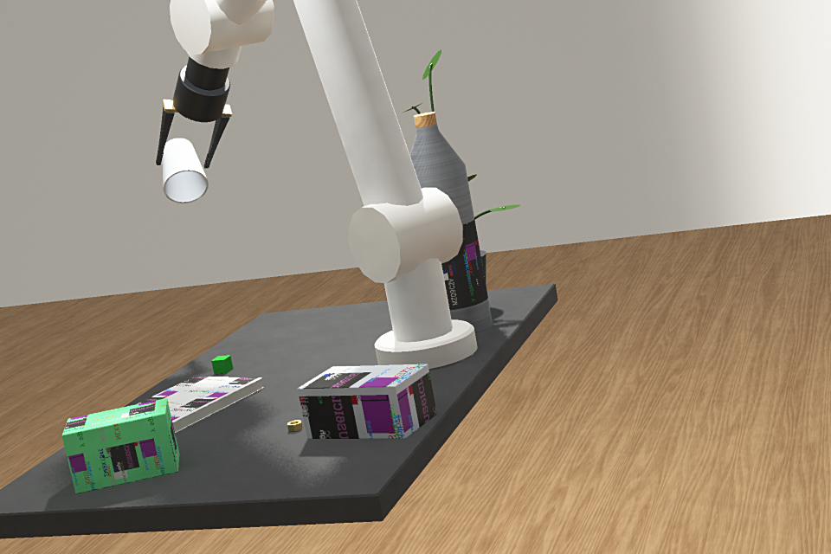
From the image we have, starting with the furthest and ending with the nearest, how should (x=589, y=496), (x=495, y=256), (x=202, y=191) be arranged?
(x=495, y=256) > (x=589, y=496) > (x=202, y=191)

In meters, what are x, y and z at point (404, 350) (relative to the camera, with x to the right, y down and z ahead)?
(-0.014, 0.095, 1.809)

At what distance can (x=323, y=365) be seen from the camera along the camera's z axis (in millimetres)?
1934

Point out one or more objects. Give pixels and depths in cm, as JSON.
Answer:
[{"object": "box", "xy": [368, 402], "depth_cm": 156.5}, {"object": "block", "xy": [222, 364], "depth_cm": 198.7}]

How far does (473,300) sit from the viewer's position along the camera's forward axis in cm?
195.0

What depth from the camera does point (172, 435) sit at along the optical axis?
1.607m

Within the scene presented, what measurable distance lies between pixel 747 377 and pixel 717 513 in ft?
3.212

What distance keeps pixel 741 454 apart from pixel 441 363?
1.857m

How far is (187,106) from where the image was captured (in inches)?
82.09

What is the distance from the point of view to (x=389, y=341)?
1856 mm

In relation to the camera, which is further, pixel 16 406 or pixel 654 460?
pixel 16 406

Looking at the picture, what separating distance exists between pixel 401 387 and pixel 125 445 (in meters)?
0.318

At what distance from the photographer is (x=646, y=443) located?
3662mm

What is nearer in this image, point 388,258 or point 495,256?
point 388,258

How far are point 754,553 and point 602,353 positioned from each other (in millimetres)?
1685

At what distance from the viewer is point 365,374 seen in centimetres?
161.3

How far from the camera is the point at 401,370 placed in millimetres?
1604

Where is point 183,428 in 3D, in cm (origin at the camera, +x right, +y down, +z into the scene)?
(-29.0, 18.9, 175.2)
